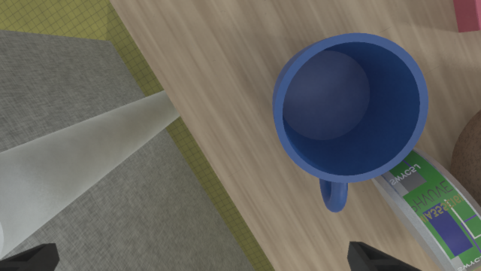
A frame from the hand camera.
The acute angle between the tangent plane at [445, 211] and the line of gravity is 61°.
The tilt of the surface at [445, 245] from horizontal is 9°.
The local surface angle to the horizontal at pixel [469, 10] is 90°.
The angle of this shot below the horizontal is 76°.
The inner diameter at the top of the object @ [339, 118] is 7.5 centimetres.
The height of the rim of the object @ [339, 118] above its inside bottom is 6.8 centimetres.
